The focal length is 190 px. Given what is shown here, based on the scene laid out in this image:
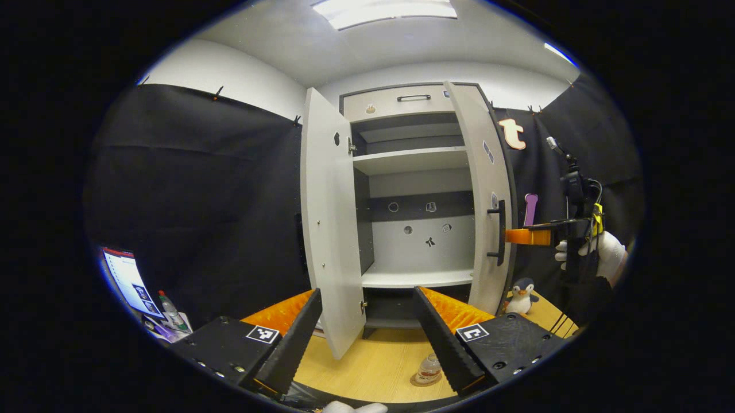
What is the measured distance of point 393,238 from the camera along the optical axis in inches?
29.72

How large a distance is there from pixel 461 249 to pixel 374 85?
67.13 inches

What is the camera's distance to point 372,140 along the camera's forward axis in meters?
0.713

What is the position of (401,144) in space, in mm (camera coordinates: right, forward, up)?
(123, 723, 308)

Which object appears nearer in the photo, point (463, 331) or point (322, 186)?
point (463, 331)

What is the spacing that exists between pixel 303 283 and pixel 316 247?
92.2 cm

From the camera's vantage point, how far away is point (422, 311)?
0.114 m

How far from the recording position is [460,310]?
0.310 feet

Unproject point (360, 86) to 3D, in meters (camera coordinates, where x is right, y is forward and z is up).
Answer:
(-0.101, 1.407, 1.342)

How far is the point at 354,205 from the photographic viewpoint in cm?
51.4

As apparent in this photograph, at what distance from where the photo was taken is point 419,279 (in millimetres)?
537

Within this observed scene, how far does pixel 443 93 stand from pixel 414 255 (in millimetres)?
703

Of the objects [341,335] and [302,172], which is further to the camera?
[341,335]

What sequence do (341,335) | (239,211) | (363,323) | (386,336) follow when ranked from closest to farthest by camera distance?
(341,335)
(363,323)
(386,336)
(239,211)

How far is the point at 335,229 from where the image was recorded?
39.9cm

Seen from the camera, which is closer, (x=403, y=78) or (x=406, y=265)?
(x=406, y=265)

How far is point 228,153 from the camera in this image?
64.0cm

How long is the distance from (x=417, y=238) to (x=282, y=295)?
0.839 metres

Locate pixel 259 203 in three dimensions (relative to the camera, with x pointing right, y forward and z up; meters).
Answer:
(-0.572, 0.826, 0.036)

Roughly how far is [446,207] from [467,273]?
310mm

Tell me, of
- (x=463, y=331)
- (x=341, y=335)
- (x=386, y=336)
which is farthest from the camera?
(x=386, y=336)

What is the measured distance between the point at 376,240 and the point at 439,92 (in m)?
0.688

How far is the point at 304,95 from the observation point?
1507mm
